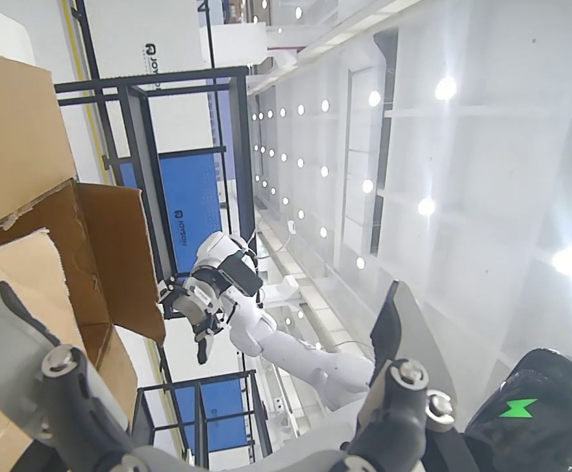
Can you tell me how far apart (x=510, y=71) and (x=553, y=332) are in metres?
3.108

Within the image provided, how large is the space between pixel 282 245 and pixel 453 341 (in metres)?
3.823

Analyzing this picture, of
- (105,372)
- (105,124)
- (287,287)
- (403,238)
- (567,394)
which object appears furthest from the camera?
(287,287)

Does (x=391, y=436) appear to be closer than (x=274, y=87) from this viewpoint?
Yes

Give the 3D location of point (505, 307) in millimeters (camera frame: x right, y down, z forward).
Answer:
(2884, 941, 4323)

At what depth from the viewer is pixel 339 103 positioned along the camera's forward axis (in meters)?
5.945

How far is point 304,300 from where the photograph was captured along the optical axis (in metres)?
6.656

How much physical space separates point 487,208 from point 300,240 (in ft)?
11.997

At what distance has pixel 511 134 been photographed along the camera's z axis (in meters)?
4.066

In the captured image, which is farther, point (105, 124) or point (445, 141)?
point (445, 141)

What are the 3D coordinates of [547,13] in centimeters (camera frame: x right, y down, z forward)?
(276.7, -236.0, 361.1)

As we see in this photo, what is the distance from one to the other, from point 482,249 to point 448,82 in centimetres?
224.4

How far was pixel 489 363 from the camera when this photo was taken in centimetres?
447.2

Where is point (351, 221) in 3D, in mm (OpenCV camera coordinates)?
(1232, -271, 6212)

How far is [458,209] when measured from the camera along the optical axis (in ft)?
15.351

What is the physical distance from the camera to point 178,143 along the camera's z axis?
9.878 ft

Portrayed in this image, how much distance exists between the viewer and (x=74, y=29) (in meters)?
2.484

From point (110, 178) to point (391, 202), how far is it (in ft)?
13.824

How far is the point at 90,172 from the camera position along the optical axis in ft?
8.227

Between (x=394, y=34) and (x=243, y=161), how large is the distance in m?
5.065

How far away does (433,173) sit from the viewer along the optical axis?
483.0 cm

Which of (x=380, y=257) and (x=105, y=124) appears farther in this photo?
(x=380, y=257)

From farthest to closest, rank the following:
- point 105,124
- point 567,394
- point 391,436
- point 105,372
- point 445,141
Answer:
point 445,141
point 105,124
point 567,394
point 105,372
point 391,436
